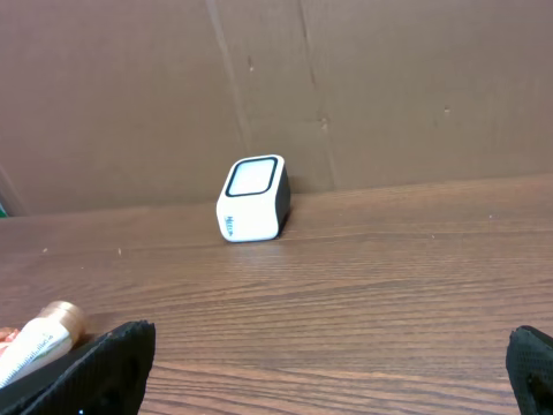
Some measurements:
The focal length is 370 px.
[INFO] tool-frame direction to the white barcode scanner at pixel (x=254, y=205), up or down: Down
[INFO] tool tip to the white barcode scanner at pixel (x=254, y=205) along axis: 39.8 cm
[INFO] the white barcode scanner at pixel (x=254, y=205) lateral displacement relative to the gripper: Left: 10.9 cm
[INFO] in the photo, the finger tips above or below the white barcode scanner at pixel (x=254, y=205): Below
